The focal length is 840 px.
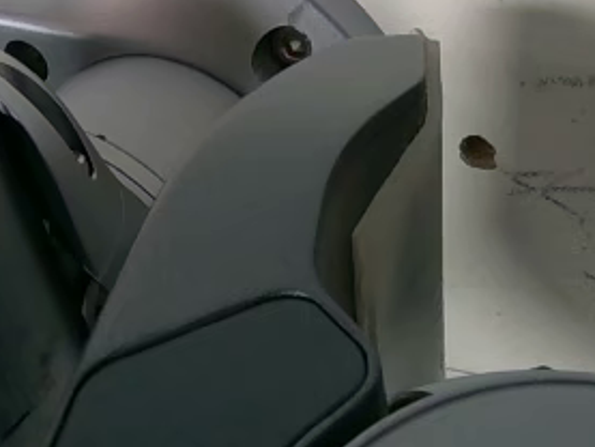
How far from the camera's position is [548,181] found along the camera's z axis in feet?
0.572

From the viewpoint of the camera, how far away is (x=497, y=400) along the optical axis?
0.206ft

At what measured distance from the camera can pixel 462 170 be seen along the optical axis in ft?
0.601

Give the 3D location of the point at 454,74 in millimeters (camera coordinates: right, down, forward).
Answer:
(33, -31, 170)

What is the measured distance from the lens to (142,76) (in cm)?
17.2

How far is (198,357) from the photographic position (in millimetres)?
74

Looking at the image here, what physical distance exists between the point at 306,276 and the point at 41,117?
0.212ft

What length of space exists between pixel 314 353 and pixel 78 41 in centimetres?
12.8

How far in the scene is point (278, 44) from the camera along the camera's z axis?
17.2cm

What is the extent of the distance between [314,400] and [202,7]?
11.9 cm

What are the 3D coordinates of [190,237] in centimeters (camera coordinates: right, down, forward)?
(-1.0, 0.1, 8.6)

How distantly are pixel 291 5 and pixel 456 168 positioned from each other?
5.1 centimetres

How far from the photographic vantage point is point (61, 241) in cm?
13.3

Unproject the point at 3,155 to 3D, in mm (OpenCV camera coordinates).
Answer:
(-40, -10, 122)

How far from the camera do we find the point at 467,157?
0.593ft

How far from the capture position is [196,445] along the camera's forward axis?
6.8 cm
